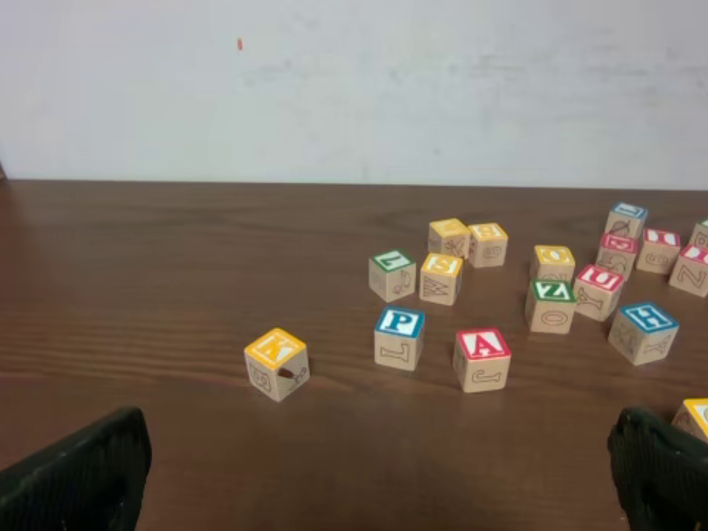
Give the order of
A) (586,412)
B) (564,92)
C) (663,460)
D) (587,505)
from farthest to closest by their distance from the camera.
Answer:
(564,92) → (586,412) → (587,505) → (663,460)

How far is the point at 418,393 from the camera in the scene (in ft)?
1.047

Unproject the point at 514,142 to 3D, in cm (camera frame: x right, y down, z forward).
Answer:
(19.6, -15.0, 57.6)

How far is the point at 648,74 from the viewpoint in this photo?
0.520 m

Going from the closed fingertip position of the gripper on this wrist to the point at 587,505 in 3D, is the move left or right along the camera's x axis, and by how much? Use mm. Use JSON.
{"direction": "right", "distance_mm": 121}

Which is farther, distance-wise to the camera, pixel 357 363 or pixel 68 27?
pixel 68 27

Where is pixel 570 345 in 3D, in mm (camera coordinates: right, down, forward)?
(163, 60, 352)

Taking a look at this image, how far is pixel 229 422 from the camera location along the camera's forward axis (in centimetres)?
30.5

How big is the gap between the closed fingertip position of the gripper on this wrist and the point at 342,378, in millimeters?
243

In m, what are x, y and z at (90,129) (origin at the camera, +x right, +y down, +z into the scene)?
(-0.334, -0.174, 0.622)

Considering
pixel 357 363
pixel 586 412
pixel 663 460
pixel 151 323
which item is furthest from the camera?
pixel 151 323

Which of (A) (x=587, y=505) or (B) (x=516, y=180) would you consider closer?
(A) (x=587, y=505)

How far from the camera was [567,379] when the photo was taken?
1.061ft

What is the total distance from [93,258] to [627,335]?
0.481 metres

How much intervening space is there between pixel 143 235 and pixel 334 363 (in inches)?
11.56

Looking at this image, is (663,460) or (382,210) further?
(382,210)

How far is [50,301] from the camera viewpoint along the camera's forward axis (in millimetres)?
423

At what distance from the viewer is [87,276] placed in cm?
45.5

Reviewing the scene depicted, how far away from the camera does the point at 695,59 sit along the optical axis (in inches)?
19.99

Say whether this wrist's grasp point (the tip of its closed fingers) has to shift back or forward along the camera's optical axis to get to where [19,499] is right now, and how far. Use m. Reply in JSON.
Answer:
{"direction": "back", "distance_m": 0.030}

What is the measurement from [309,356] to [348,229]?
197mm

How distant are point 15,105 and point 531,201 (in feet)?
2.136

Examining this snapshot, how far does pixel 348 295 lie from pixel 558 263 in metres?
0.179

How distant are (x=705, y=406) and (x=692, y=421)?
1.4 centimetres

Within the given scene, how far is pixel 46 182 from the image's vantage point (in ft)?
2.166

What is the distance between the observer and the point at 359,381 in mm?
330

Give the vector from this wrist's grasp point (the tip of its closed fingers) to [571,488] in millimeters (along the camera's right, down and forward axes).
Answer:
(116, 89, 161)
